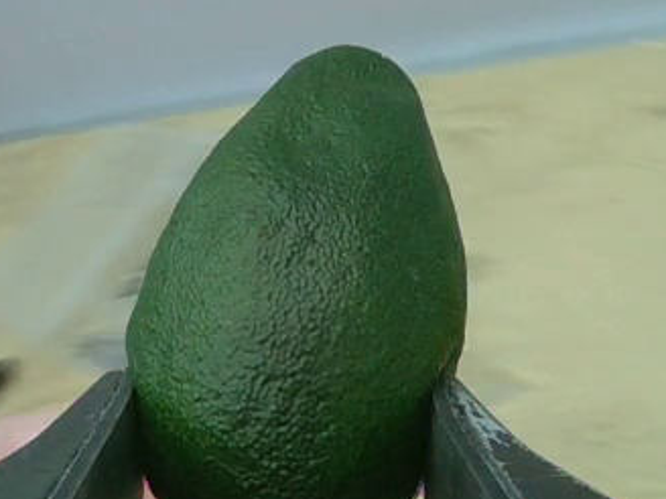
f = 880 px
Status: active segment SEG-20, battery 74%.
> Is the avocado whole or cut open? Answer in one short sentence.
The avocado looks whole.
> In this picture, how far from the camera is the spot at pixel (325, 457)?
4.8 inches
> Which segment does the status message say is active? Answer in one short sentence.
The active segment is SEG-20.
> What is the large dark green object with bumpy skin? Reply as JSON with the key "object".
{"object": "avocado"}
> How far off is the dark green avocado at (301, 309) from whoever took this picture?
4.8 inches
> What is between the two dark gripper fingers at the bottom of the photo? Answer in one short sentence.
An avocado is between the two gripper fingers.
